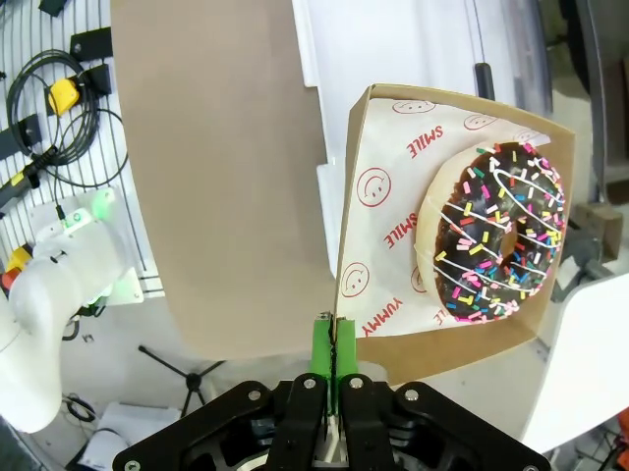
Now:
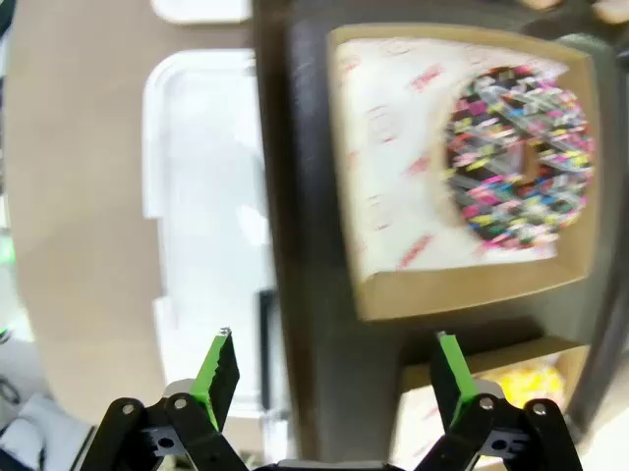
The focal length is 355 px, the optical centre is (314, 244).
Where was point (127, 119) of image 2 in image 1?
[264, 15]
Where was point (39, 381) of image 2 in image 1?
[115, 386]
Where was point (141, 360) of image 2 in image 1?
[294, 252]
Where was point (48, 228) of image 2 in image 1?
[182, 132]
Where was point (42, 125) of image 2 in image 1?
[167, 35]
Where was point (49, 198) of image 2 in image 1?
[182, 101]
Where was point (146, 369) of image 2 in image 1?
[300, 261]
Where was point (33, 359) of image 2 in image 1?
[106, 365]
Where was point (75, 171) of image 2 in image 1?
[212, 68]
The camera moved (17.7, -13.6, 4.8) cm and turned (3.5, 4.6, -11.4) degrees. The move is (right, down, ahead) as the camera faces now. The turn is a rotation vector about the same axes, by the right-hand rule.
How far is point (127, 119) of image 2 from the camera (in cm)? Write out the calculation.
Same point in image 1: (264, 15)
Lens distortion: too large to triangulate
Depth ≈ 35.0 cm
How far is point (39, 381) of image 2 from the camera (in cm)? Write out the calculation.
Same point in image 1: (115, 386)
Lens distortion: too large to triangulate
Depth ≈ 151.0 cm
